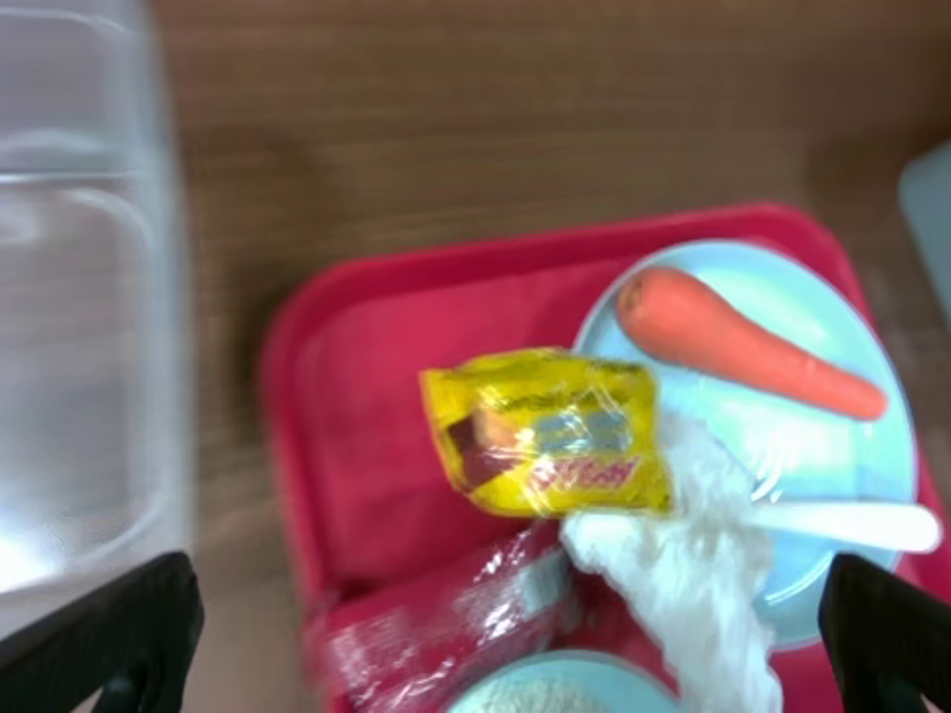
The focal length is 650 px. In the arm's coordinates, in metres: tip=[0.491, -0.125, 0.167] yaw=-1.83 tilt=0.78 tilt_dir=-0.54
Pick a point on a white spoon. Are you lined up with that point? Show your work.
White spoon: pixel (892, 525)
Spot straight below the gripper: (400, 560)
Error right in the image ≈ 0.216 m
Error up in the image ≈ 0.015 m
Image right, in the arm's axes = (cos(yaw), sin(yaw)) = (cos(-1.83), sin(-1.83)) = (-0.256, -0.967)
Image up, in the arm's axes = (-sin(yaw), cos(yaw)) = (0.967, -0.256)
Move = error right × image right + error up × image up = 0.216 × (-0.256, -0.967) + 0.015 × (0.967, -0.256) = (-0.041, -0.213) m
New position = tip + move = (0.491, -0.125) + (-0.041, -0.213) = (0.450, -0.338) m
Length of the move = √((-0.041)² + (-0.213)²) = 0.217 m
Lined up (within 0.02 m)? 0.217 ≥ 0.02, so no
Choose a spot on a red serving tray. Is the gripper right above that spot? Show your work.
Red serving tray: pixel (399, 315)
Spot straight below the gripper: (400, 560)
Error right in the image ≈ -0.006 m
Error up in the image ≈ 0.101 m
Image right, in the arm's axes = (cos(yaw), sin(yaw)) = (cos(-1.83), sin(-1.83)) = (-0.256, -0.967)
Image up, in the arm's axes = (-sin(yaw), cos(yaw)) = (0.967, -0.256)
Move = error right × image right + error up × image up = -0.006 × (-0.256, -0.967) + 0.101 × (0.967, -0.256) = (0.099, -0.020) m
New position = tip + move = (0.491, -0.125) + (0.099, -0.020) = (0.590, -0.145) m
Length of the move = √(0.099² + (-0.020)²) = 0.101 m
Lined up (within 0.02 m)? 0.101 ≥ 0.02, so no
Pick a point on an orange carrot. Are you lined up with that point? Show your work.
Orange carrot: pixel (680, 319)
Spot straight below the gripper: (400, 560)
Error right in the image ≈ 0.110 m
Error up in the image ≈ 0.100 m
Image right, in the arm's axes = (cos(yaw), sin(yaw)) = (cos(-1.83), sin(-1.83)) = (-0.256, -0.967)
Image up, in the arm's axes = (-sin(yaw), cos(yaw)) = (0.967, -0.256)
Move = error right × image right + error up × image up = 0.110 × (-0.256, -0.967) + 0.100 × (0.967, -0.256) = (0.069, -0.132) m
New position = tip + move = (0.491, -0.125) + (0.069, -0.132) = (0.560, -0.257) m
Length of the move = √(0.069² + (-0.132)²) = 0.149 m
Lined up (within 0.02 m)? 0.149 ≥ 0.02, so no
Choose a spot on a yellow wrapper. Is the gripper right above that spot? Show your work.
Yellow wrapper: pixel (539, 412)
Spot straight below the gripper: (400, 560)
Error right in the image ≈ 0.035 m
Error up in the image ≈ 0.047 m
Image right, in the arm's axes = (cos(yaw), sin(yaw)) = (cos(-1.83), sin(-1.83)) = (-0.256, -0.967)
Image up, in the arm's axes = (-sin(yaw), cos(yaw)) = (0.967, -0.256)
Move = error right × image right + error up × image up = 0.035 × (-0.256, -0.967) + 0.047 × (0.967, -0.256) = (0.036, -0.046) m
New position = tip + move = (0.491, -0.125) + (0.036, -0.046) = (0.527, -0.171) m
Length of the move = √(0.036² + (-0.046)²) = 0.058 m
Lined up (within 0.02 m)? 0.058 ≥ 0.02, so no
